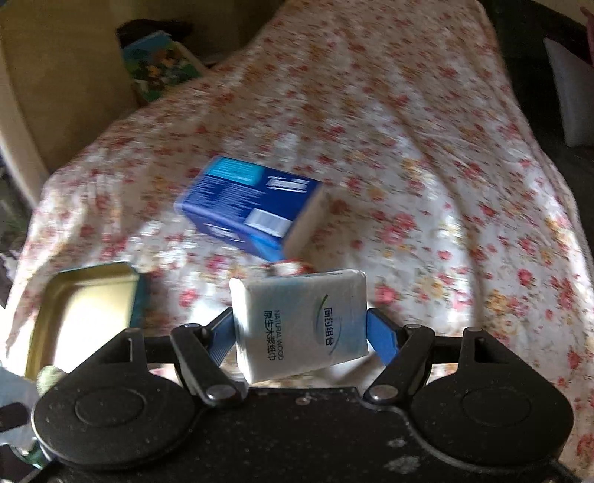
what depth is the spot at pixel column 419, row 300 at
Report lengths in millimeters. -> 245 millimeters
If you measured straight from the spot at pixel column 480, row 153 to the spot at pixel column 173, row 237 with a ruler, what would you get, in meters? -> 0.49 meters
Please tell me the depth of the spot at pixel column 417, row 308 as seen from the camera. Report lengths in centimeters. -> 24 centimeters
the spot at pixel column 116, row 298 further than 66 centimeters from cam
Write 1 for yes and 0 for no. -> 0
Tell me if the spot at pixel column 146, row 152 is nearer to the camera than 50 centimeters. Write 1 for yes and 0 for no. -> 1
